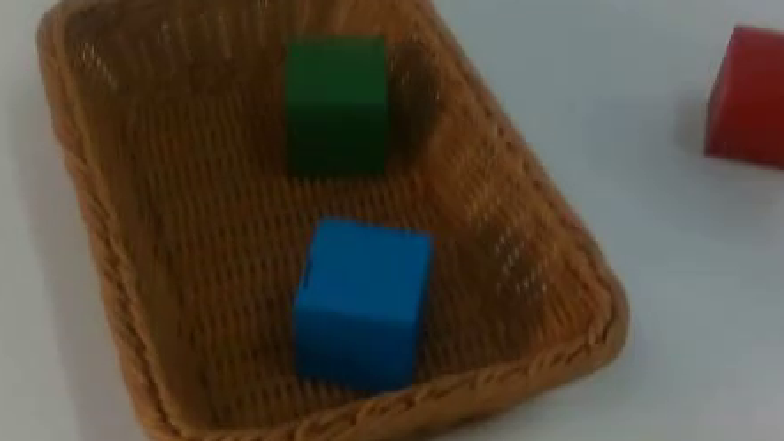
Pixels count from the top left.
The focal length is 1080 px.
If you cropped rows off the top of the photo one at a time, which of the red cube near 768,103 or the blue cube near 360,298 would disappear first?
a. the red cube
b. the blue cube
a.
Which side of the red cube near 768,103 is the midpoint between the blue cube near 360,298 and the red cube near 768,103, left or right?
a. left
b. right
a.
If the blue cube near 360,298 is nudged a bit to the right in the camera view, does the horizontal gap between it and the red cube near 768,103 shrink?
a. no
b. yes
b.
